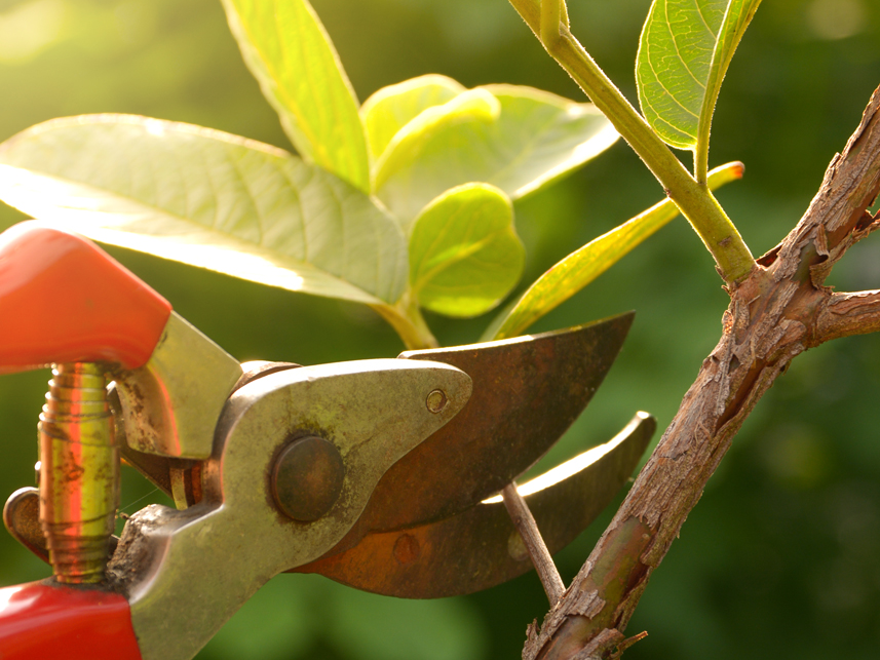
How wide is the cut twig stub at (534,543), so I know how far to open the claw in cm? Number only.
0.3
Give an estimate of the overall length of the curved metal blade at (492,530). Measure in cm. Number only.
6.9
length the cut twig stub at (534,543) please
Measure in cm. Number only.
2.2
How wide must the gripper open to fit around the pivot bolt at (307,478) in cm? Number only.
1.3
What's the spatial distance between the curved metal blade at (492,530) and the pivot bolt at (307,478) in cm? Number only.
4.6
